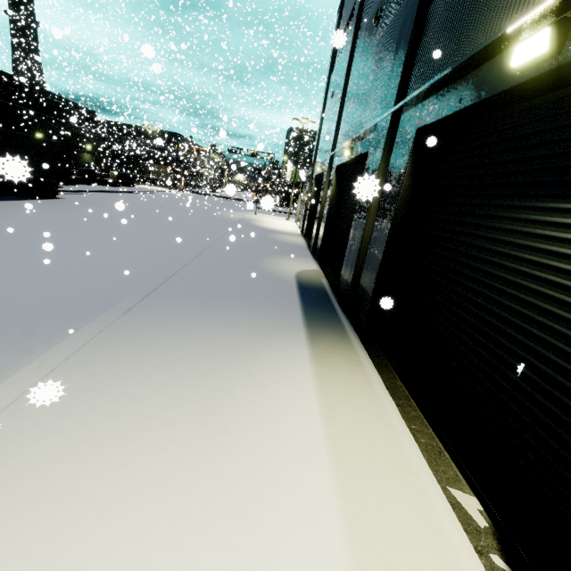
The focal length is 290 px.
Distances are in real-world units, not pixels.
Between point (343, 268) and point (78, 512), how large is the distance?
8100mm

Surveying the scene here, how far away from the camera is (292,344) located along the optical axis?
18.7 feet

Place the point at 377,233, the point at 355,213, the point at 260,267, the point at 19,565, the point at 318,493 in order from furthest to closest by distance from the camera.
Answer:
the point at 260,267 > the point at 355,213 > the point at 377,233 > the point at 318,493 > the point at 19,565

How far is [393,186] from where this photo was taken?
6.15 m

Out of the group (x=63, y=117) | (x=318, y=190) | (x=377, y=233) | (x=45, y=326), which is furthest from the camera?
(x=63, y=117)

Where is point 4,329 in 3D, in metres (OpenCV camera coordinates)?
(-5.03, 0.79, 5.11)

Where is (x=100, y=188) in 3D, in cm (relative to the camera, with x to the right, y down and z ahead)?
(-2068, -1081, 3189)

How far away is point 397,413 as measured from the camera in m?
4.25

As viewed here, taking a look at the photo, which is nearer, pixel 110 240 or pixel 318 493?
pixel 318 493

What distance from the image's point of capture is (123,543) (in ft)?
7.43

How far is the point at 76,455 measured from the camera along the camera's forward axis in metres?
2.88

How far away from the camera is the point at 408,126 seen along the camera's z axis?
586cm

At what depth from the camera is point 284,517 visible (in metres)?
2.64

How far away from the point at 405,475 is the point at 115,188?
41426 millimetres

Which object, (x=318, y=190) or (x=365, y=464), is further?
(x=318, y=190)

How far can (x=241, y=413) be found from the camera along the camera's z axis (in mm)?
3762

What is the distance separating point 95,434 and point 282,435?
2100 mm

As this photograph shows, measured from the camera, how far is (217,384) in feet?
13.9

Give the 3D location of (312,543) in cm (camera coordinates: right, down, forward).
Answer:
(24, 224, 248)

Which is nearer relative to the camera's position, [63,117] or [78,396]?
[78,396]

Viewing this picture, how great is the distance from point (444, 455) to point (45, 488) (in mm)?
4492

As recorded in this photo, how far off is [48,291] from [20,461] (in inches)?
211

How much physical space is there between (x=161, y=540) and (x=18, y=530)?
3.63 feet
